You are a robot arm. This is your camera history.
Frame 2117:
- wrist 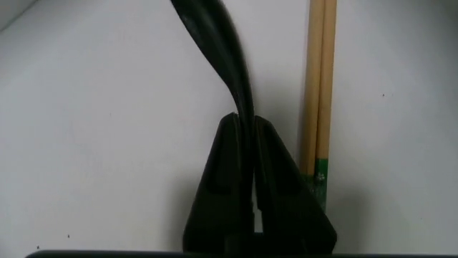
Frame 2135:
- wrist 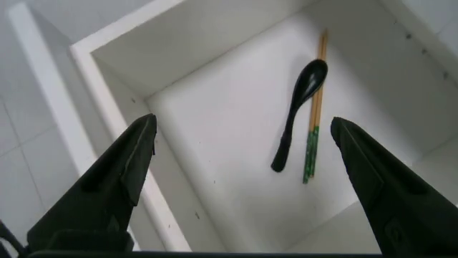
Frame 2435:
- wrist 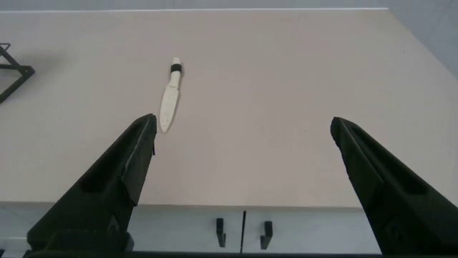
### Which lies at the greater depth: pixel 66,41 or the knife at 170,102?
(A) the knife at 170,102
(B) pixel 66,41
B

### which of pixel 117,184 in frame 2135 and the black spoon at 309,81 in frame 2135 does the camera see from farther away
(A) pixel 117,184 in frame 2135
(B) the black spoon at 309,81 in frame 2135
B

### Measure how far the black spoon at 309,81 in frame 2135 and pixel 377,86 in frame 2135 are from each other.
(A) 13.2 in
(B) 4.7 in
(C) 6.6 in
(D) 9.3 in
B

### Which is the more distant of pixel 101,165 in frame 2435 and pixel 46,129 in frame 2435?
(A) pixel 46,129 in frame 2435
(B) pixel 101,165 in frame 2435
A

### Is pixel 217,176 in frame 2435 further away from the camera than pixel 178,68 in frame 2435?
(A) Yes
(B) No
B

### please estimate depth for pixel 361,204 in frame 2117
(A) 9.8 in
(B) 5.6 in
B

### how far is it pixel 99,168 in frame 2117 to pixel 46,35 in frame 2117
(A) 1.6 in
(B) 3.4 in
B

